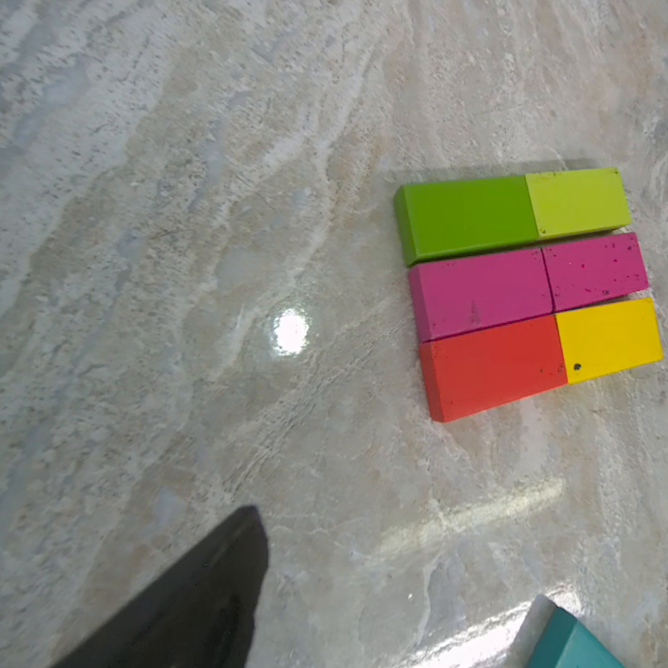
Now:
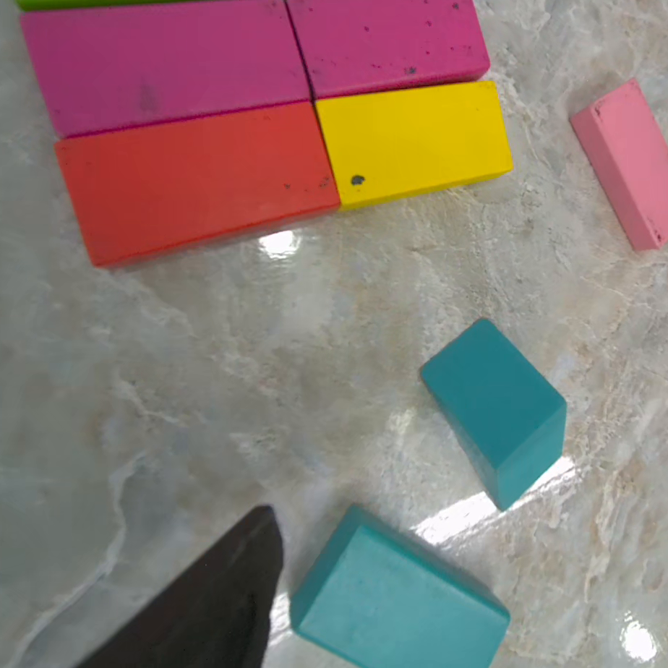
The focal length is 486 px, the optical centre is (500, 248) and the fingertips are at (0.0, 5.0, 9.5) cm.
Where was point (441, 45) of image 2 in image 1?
[622, 274]
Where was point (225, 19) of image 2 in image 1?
[512, 264]
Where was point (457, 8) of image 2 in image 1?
[630, 249]
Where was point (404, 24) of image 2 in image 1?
[602, 261]
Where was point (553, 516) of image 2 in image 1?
out of view
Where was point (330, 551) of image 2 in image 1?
[548, 641]
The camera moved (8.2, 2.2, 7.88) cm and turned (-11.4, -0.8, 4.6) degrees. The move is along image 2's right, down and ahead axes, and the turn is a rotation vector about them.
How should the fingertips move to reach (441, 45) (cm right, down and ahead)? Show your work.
Match in image 1: (622, 274)
Lens distortion: small
Corrected for the turn = (622, 274) rotated by (11.4, 0.8, -4.6) degrees = (628, 166)
Disparity in x = 628 - 441 = 187 px
Pixels from centre = 628 - 500 = 128 px
Depth = (focal length * move right - pixels from centre * move ahead) / disparity = (486 * 8.2 - 128 * 7.88) / 187 = (3985.2 - 1008.64) / 187 = 2976.56 / 187 = 15.9 cm
Right of the camera: about -1.9 cm
Down from the camera: about -6.2 cm
From the fingertips = (right, down, depth) - fingertips = (-1.9, -6.2, 15.9) - (0.0, 5.0, 9.5) = (-1.9, -11.2, 6.4) cm
Between the fingers? no
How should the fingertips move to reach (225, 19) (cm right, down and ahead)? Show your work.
Match in image 1: (512, 264)
Lens distortion: small
Corrected for the turn = (512, 264) rotated by (11.4, 0.8, -4.6) degrees = (516, 165)
Disparity in x = 516 - 225 = 291 px
Pixels from centre = 516 - 500 = 16 px
Depth = (focal length * move right - pixels from centre * move ahead) / disparity = (486 * 8.2 - 16 * 7.88) / 291 = (3985.2 - 126.08) / 291 = 3859.12 / 291 = 13.3 cm
Right of the camera: about -7.5 cm
Down from the camera: about -5.9 cm
From the fingertips = (right, down, depth) - fingertips = (-7.5, -5.9, 13.3) - (0.0, 5.0, 9.5) = (-7.5, -10.9, 3.8) cm
Between the fingers? no
